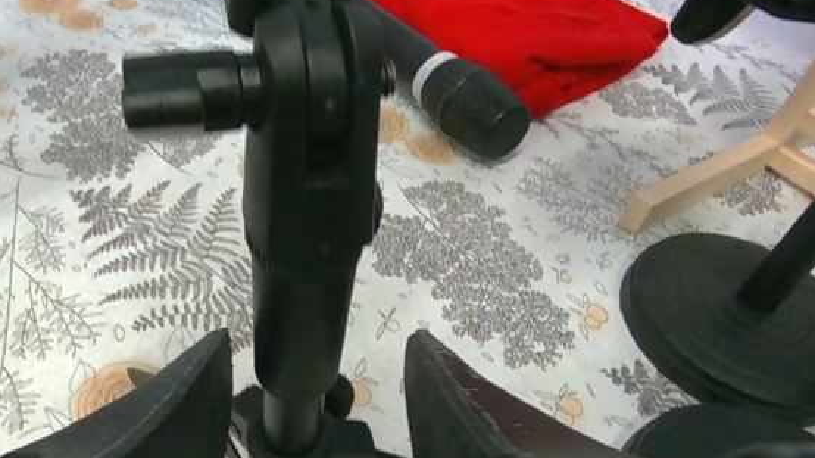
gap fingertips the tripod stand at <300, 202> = 63mm
